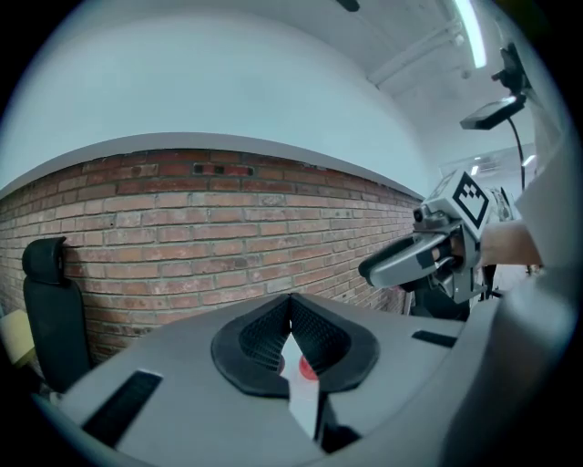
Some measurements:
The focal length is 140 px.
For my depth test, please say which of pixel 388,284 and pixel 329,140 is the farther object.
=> pixel 329,140
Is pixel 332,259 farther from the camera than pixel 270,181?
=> Yes
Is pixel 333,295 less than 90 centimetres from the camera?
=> Yes
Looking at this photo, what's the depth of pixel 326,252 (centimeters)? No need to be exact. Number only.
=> 67
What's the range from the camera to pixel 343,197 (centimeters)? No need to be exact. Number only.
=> 75
